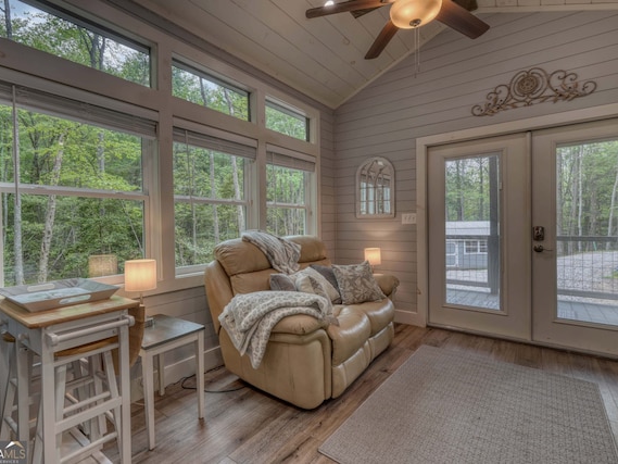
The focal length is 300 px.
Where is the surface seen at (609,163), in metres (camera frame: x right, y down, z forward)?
(2.64, -0.60, 2.69)

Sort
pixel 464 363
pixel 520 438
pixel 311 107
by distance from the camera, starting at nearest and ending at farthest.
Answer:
pixel 520 438 → pixel 464 363 → pixel 311 107

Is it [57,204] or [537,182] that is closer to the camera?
[57,204]

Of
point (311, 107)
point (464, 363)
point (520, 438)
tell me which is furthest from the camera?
point (311, 107)

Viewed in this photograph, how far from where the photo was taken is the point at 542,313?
2989 millimetres

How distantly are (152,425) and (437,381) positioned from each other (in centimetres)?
194

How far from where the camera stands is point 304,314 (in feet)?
6.27

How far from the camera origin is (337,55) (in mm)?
3357

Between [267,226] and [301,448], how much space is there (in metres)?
2.13

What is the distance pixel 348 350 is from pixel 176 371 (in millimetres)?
1346

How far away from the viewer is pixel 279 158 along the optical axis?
11.2 feet

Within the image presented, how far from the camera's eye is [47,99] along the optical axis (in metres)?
1.78

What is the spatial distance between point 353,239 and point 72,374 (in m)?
3.15

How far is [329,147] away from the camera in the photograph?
4187 millimetres

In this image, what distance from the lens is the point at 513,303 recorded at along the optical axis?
10.2ft

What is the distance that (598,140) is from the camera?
8.92 ft

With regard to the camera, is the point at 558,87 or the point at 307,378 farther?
the point at 558,87

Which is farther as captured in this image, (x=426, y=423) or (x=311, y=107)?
(x=311, y=107)

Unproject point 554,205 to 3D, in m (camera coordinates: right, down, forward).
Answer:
(2.33, -0.25, 2.91)

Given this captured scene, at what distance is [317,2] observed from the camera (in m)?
2.65

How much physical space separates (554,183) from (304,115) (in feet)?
9.10

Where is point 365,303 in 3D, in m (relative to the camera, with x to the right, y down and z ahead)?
(0.51, 0.65, 2.73)

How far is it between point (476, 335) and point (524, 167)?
1804 mm
